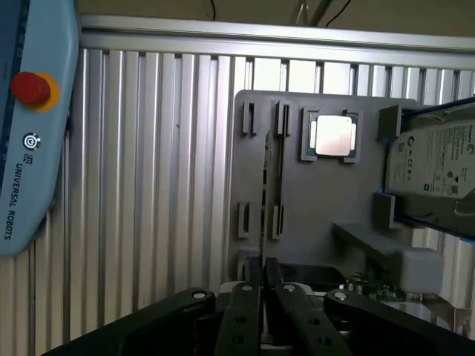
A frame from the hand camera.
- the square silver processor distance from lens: 31 centimeters
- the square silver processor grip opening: 5 centimeters
